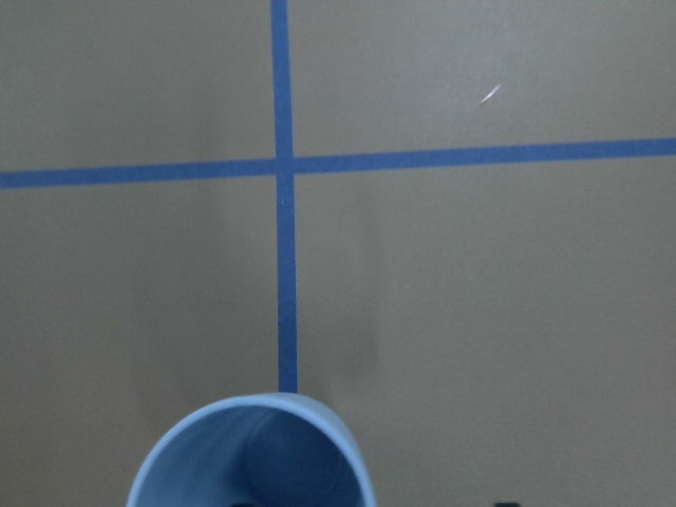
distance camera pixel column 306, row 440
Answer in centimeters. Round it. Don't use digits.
twenty-five centimetres
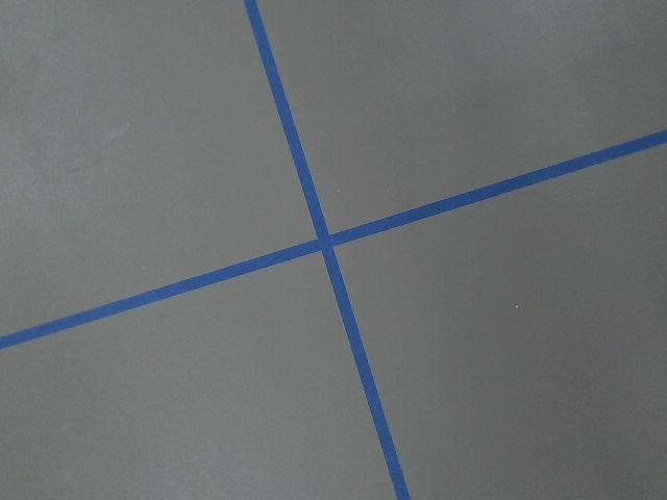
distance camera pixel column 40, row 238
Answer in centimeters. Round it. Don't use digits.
forty centimetres
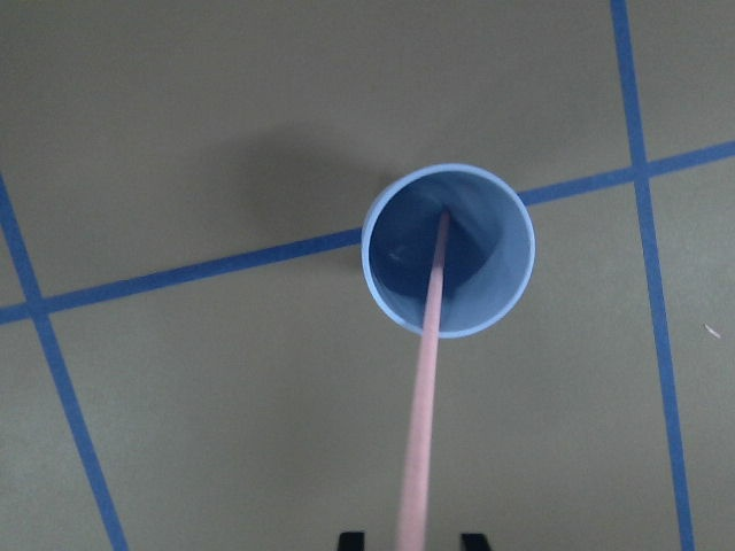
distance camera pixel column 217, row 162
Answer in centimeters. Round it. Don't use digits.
thirty-two centimetres
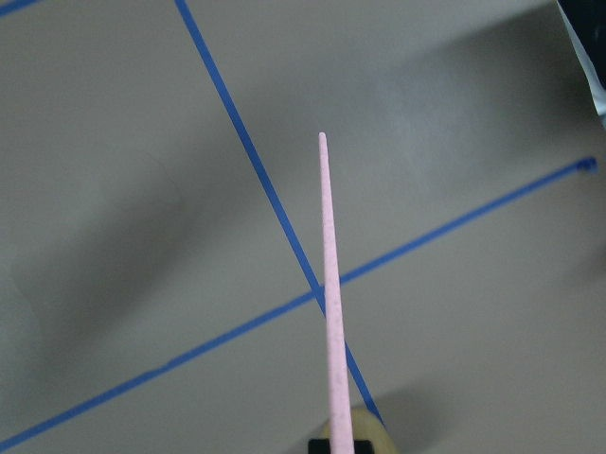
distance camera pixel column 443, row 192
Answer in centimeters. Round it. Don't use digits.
fifty-one centimetres
